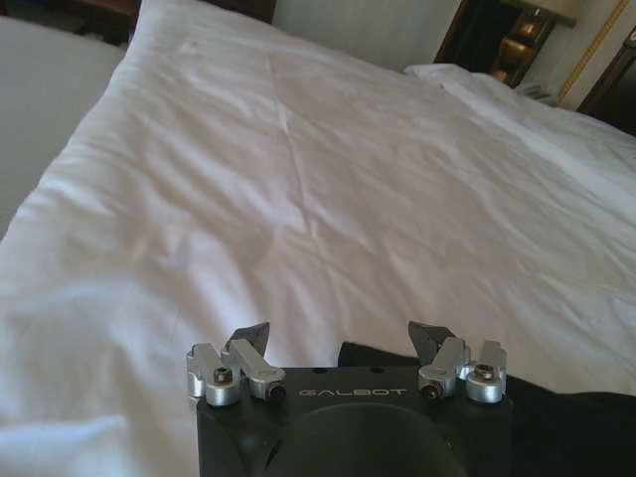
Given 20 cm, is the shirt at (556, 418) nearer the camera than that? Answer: no
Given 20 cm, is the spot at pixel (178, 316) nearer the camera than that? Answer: no
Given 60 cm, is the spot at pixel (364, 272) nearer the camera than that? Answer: yes
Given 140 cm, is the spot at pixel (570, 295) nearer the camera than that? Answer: yes
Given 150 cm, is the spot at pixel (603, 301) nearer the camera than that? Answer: yes
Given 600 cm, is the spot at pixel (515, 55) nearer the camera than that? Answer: yes
